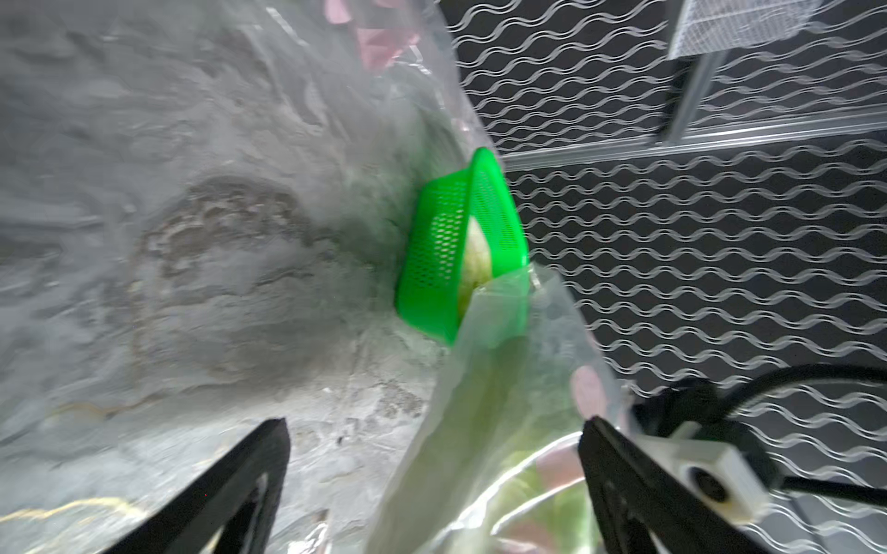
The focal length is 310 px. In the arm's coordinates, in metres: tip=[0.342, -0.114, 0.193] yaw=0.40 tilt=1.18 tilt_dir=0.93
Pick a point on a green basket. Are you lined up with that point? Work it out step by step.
Green basket: at (469, 193)
Where the gripper would land if it went straight down: (144, 361)
Gap right in the image: about 0.254 m
Gap up in the image: about 0.129 m
Image right, in the arm's axes = (cos(yaw), sin(yaw)) = (cos(0.40), sin(0.40)) = (0.921, 0.389)
Image up, in the arm's axes = (-sin(yaw), cos(yaw)) = (-0.389, 0.921)
Move = gap right * image right + gap up * image up = 0.254 * (0.921, 0.389) + 0.129 * (-0.389, 0.921) = (0.184, 0.218) m
New position = tip + move = (0.342, -0.114) + (0.184, 0.218) = (0.526, 0.104) m
Distance to move = sqrt(0.184^2 + 0.218^2) = 0.285 m
Lined up (within 0.02 m)? 0.285 >= 0.02, so no
